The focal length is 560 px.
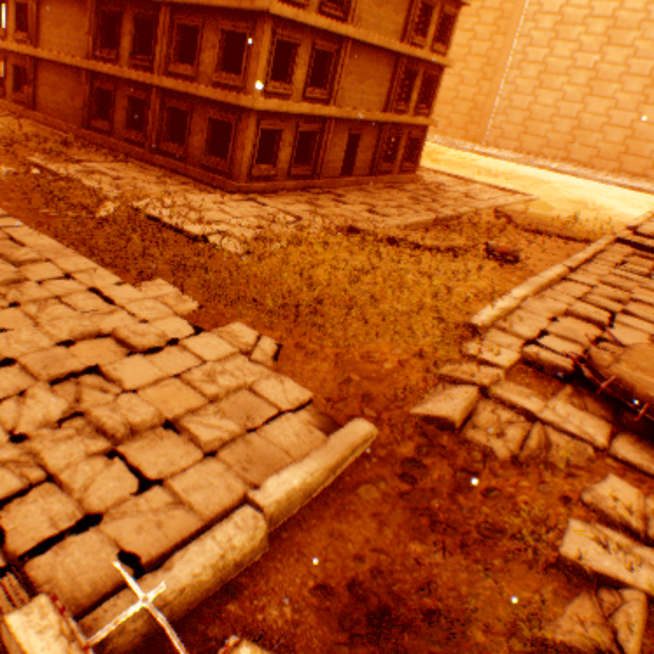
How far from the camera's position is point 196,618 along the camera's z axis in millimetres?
5427

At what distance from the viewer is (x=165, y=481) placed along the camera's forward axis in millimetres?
6651

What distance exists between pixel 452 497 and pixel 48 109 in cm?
2724

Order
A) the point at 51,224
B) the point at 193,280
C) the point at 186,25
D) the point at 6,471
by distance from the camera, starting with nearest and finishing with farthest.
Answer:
the point at 6,471 < the point at 193,280 < the point at 51,224 < the point at 186,25

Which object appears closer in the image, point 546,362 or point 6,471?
point 6,471

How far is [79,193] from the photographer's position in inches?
599

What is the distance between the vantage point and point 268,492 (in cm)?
679

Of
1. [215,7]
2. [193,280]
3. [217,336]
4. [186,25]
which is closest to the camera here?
[217,336]

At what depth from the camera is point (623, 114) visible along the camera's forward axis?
47443mm

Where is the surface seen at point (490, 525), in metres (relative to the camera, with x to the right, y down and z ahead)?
(1.83, 2.25, 7.19)

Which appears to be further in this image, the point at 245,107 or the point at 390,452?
the point at 245,107

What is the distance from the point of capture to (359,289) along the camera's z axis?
11958 millimetres

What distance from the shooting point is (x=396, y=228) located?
19691mm

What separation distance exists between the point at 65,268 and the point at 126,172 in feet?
31.9

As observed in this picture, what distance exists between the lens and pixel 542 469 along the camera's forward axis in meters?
8.13

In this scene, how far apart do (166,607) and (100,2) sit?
25081 millimetres

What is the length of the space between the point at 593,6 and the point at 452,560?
53.0 metres

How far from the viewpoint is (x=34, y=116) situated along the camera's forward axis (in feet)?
84.7

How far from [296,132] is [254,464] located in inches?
676

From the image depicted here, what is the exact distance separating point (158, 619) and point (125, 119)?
22.3 m

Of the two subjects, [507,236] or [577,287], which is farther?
[507,236]

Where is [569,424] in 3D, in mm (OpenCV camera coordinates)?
(3399, 1318, 8875)

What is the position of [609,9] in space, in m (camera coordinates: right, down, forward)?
(22.44, -25.78, 45.86)
